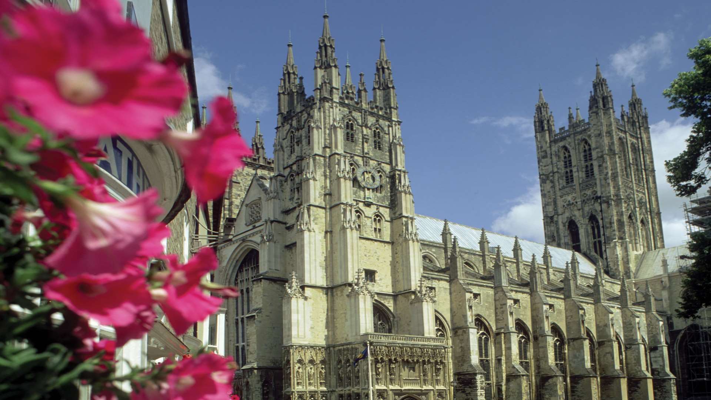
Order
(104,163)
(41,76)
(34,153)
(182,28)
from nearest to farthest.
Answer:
1. (41,76)
2. (34,153)
3. (104,163)
4. (182,28)

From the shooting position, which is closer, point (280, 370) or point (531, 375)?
point (280, 370)

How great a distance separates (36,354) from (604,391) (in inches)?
2111

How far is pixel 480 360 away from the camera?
42.2m

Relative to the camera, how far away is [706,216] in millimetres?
57000

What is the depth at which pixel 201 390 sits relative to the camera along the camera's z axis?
2.31 metres

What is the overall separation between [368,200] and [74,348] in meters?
37.0

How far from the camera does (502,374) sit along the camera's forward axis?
42562 millimetres

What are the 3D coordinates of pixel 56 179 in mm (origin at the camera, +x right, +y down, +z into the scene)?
(-930, -64, 2059)

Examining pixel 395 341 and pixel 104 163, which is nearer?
pixel 104 163

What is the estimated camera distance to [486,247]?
171 feet

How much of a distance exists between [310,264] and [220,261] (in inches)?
389

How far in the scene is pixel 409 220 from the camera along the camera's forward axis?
39500 millimetres

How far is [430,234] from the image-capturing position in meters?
52.7

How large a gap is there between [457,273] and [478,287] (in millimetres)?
2813

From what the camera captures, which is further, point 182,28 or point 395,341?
point 395,341

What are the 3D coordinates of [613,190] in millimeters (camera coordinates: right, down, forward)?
(26741, -978, 68625)

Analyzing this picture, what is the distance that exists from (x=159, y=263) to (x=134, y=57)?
1.51 m

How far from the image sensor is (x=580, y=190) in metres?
71.4

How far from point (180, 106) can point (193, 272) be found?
79 centimetres

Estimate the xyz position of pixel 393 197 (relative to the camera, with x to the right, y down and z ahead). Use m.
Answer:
(2.29, -0.17, 40.38)

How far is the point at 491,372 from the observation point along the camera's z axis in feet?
139

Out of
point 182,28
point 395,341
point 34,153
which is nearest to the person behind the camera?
point 34,153
